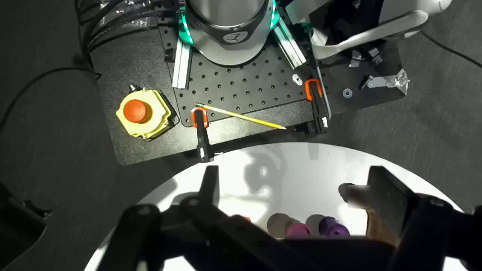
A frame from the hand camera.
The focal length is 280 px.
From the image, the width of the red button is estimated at 41mm.
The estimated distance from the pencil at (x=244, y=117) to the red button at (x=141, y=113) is 188mm.
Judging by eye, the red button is 458mm from the camera.
